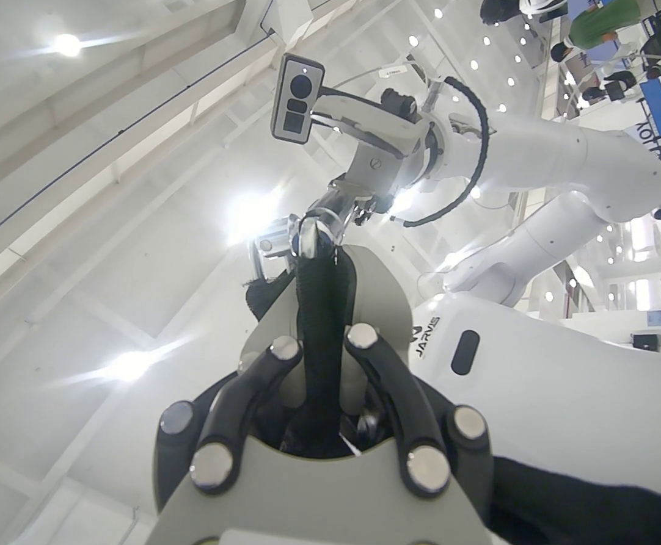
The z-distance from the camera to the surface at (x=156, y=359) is 291 cm.
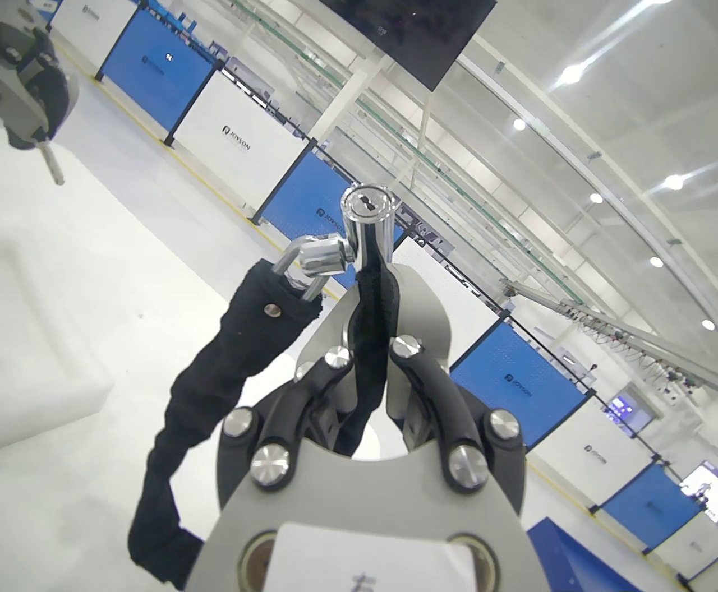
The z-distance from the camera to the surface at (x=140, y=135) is 267 cm.
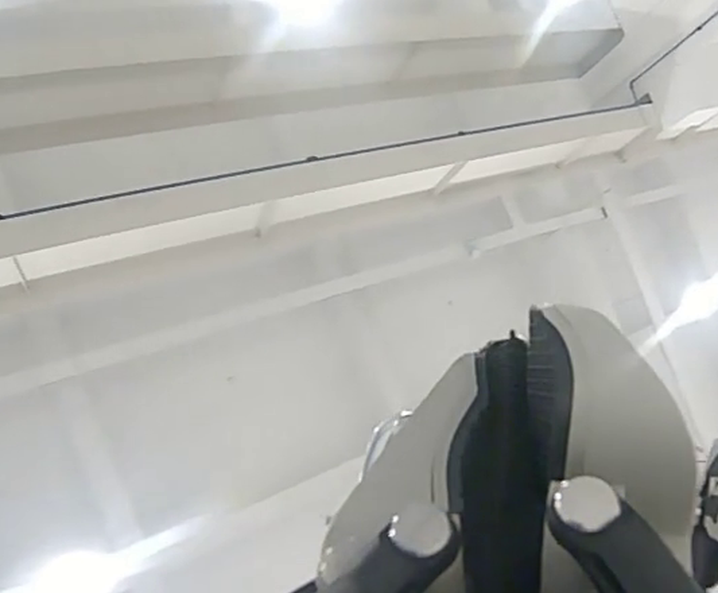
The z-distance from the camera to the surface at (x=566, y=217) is 415 cm.
